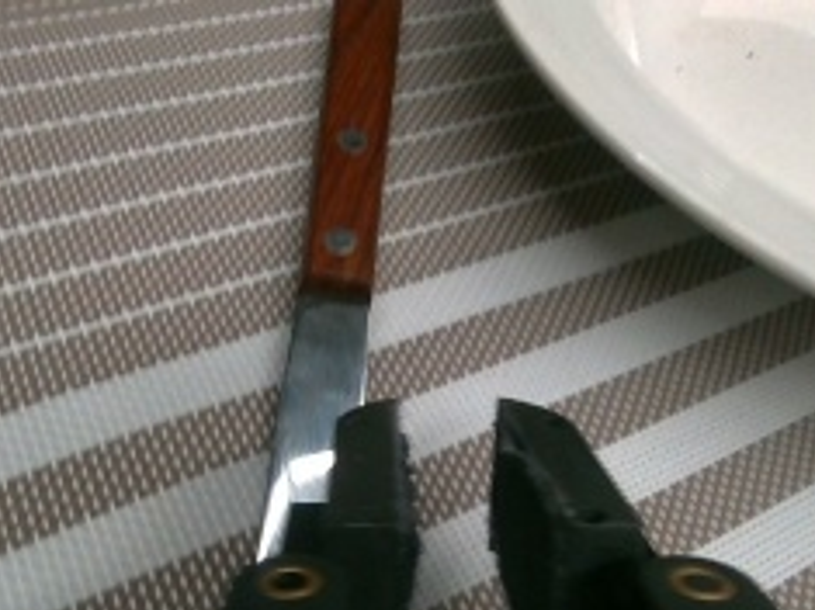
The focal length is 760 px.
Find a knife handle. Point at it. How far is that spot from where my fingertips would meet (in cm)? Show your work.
Where the fingertips would meet: at (446, 466), depth ≈ 11.4 cm
Knife handle: at (348, 199), depth ≈ 14.4 cm
Ahead = object depth - fingertip depth = 14.4 - 11.4 = 3.0 cm
Right of the fingertips ≈ -1.6 cm
Down from the fingertips ≈ -4.9 cm
Total distance = sqrt(ahead^2 + right^2 + down^2) = sqrt(3.0^2 + (-1.6)^2 + (-4.9)^2) = 6.0 cm
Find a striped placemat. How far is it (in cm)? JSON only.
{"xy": [36, 157], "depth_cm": 14.7}
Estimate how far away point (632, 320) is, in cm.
14.9
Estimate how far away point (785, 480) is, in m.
0.135
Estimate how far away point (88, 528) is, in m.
0.113
